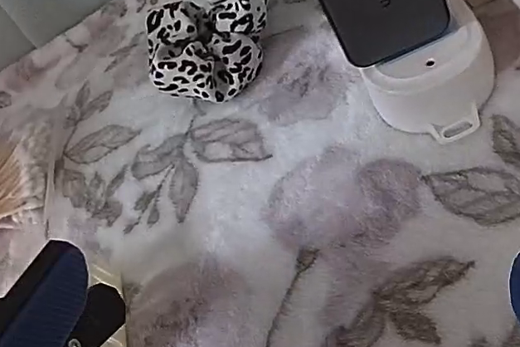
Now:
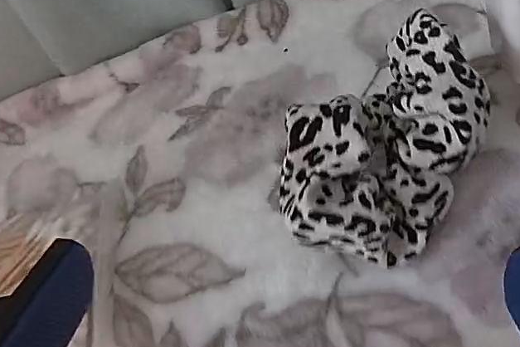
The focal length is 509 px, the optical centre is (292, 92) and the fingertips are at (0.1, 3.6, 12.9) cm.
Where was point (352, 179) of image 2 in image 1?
[184, 43]
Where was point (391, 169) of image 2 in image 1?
[210, 37]
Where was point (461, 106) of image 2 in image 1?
out of view
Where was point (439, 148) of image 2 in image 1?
[232, 15]
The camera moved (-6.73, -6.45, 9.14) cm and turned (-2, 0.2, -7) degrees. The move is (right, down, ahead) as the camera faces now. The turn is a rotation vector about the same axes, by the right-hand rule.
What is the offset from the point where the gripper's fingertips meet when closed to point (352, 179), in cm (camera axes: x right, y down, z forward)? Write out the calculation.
Match in image 1: (184, 43)
Lens distortion: small
With the camera's turn undone = (184, 43) rotated by (2, -0.2, 7) degrees = (190, 12)
Disparity in y = 12 - 179 = -167 px
Pixels from centre = 12 - 92 = -80 px
Depth = (focal length * move down - pixels from centre * move ahead) / disparity = (509 * (-6.45) - (-80) * 9.14) / (-167) = (-3283.05 - (-731.2)) / (-167) = -2551.85 / (-167) = 15.3 cm
Right of the camera = (x - centre x) * depth / focal length = (352 - 292) * 15.3 / 509 = 1.8 cm
Down from the camera = (y - centre y) * depth / focal length = (179 - 92) * 15.3 / 509 = 2.6 cm
Offset = (right, down, depth) - fingertips = (1.8, 2.6, 15.3) - (0.1, 3.6, 12.9) = (1.7, -1.0, 2.4) cm
Between the fingers? no
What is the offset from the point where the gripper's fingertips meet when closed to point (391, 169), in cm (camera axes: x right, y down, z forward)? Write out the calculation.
Match in image 1: (210, 37)
Lens distortion: small
With the camera's turn undone = (210, 37) rotated by (2, -0.2, 7) degrees = (216, 9)
Disparity in x = 216 - 391 = -175 px
Pixels from centre = 216 - 292 = -76 px
Depth = (focal length * move right - pixels from centre * move ahead) / disparity = (509 * (-6.73) - (-76) * 9.14) / (-175) = (-3425.57 - (-694.64)) / (-175) = -2730.93 / (-175) = 15.6 cm
Right of the camera = (x - centre x) * depth / focal length = (391 - 292) * 15.6 / 509 = 3.0 cm
Down from the camera = (y - centre y) * depth / focal length = (169 - 92) * 15.6 / 509 = 2.4 cm
Offset = (right, down, depth) - fingertips = (3.0, 2.4, 15.6) - (0.1, 3.6, 12.9) = (2.9, -1.2, 2.7) cm
Between the fingers? no
